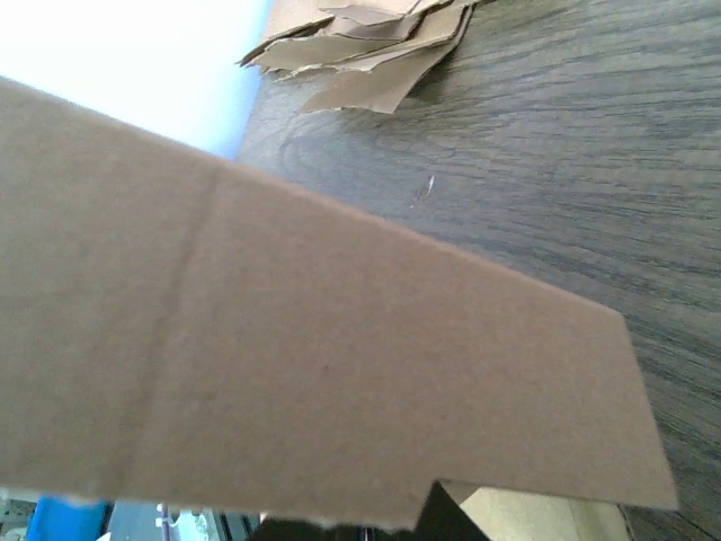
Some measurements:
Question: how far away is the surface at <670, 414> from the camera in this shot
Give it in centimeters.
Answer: Depth: 13.1 cm.

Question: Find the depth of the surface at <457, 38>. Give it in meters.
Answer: Roughly 0.266 m from the viewpoint.

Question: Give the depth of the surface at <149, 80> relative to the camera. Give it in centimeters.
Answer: 65.6 cm.

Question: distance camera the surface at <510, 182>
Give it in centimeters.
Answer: Maybe 20.6 cm.

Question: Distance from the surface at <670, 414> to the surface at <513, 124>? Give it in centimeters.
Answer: It's about 14.3 cm.

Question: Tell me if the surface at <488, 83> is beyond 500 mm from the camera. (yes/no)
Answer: No.

